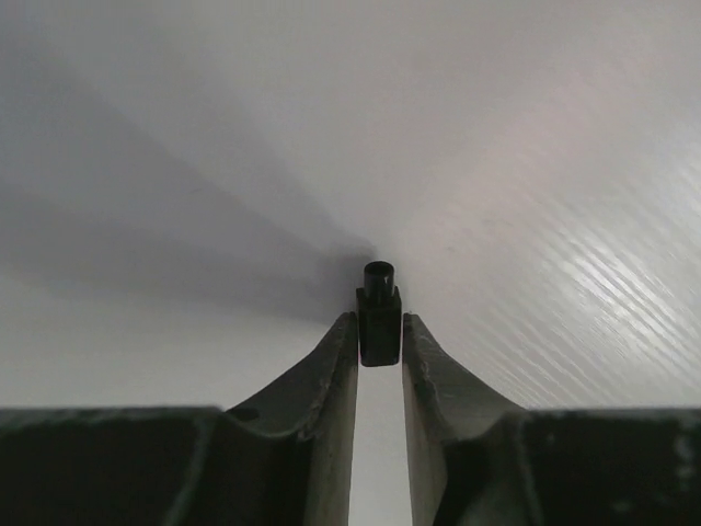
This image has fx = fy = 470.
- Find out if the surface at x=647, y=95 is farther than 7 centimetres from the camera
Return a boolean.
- true
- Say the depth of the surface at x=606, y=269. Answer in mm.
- Roughly 152 millimetres from the viewpoint.
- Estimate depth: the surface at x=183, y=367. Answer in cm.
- I'd say 15.8 centimetres.
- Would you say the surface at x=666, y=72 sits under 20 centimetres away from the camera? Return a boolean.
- true
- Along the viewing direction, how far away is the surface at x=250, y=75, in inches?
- That's 4.4 inches.
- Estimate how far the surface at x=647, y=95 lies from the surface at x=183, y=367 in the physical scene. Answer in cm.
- Straight line: 16.1 centimetres.
